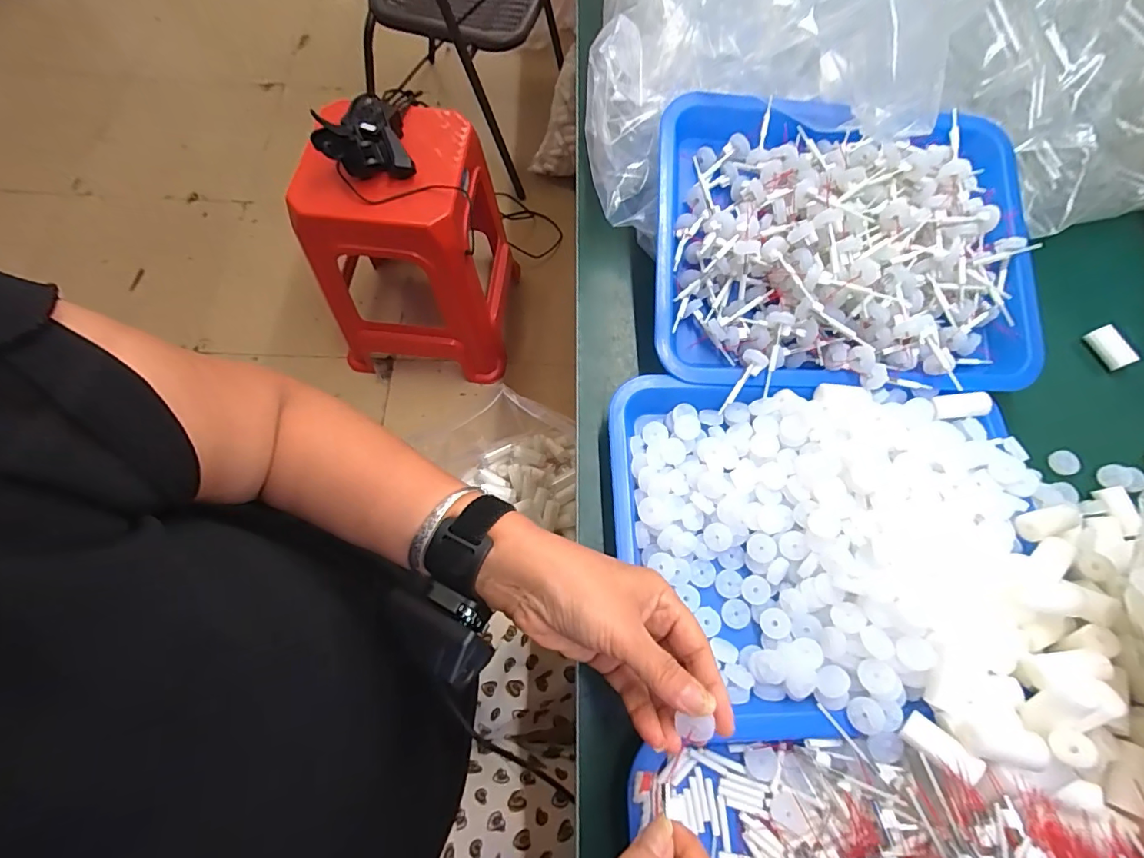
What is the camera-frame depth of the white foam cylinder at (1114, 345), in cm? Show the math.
Opposite edges: (1095, 329), (1126, 367)
Physical size across the line of sight ≈ 4.7 cm
Apparent size = sqrt((1126 - 1095)^2 + (367 - 329)^2) = 49 px
Focal length ≈ 490 px
Distance = focal length * physical size / apparent size = 490 * 4.7 / 49 = 47.0 cm
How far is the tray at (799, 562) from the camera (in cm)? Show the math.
Opposite edges: (612, 480), (1041, 480)
Physical size across the line of sight ≈ 31.8 cm
Apparent size = 1041 - 612 = 429 px
Distance = focal length * physical size / apparent size = 490 * 31.8 / 429 = 36.3 cm
